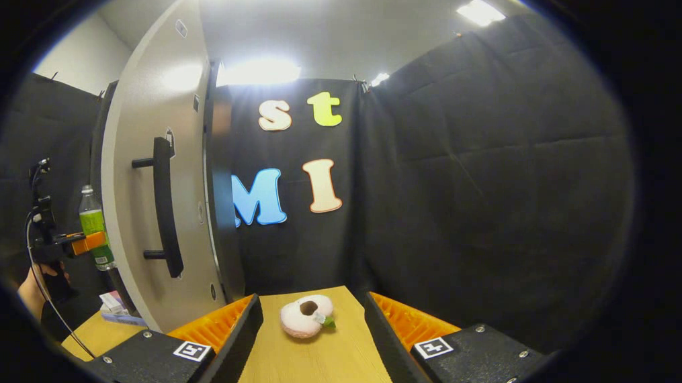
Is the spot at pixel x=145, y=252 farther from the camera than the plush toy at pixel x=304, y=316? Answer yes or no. no
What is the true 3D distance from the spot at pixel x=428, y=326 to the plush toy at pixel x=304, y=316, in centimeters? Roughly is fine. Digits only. 58
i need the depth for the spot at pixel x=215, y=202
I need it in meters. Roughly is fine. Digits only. 0.42
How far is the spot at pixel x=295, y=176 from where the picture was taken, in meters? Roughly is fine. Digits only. 1.05
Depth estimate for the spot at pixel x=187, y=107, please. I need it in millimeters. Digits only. 290
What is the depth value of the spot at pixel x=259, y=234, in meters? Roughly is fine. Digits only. 0.96
